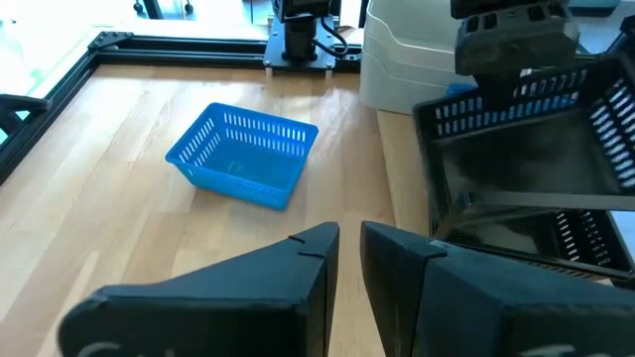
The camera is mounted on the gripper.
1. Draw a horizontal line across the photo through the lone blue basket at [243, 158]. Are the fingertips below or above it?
Below
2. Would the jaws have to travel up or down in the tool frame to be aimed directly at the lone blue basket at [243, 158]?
Down
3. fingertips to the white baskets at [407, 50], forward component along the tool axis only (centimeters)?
33.4 centimeters
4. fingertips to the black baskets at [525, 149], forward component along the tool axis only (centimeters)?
24.5 centimeters
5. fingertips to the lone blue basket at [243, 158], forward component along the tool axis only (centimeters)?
35.3 centimeters
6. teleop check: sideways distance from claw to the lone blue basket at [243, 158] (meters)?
0.123 meters left
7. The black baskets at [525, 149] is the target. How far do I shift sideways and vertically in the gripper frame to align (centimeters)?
21.3 centimeters right, then 2.9 centimeters down
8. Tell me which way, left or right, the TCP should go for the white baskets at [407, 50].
Right
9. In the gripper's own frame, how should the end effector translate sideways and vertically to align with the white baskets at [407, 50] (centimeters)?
9.6 centimeters right, then 7.5 centimeters up
